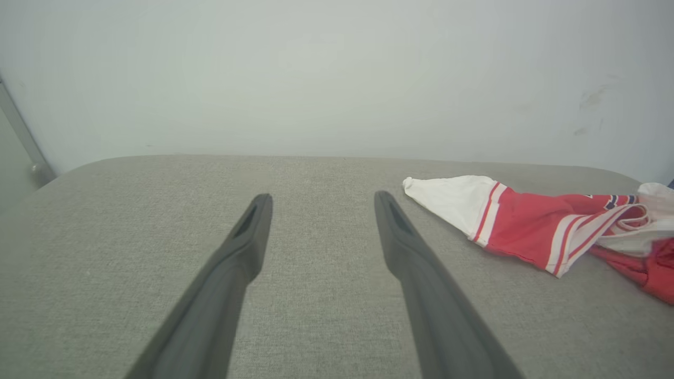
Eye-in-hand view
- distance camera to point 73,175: 38.7 cm.
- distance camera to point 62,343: 18.1 cm.
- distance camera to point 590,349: 19.9 cm.
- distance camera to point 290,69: 55.1 cm.
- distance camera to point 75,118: 57.1 cm.
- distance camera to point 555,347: 20.0 cm.
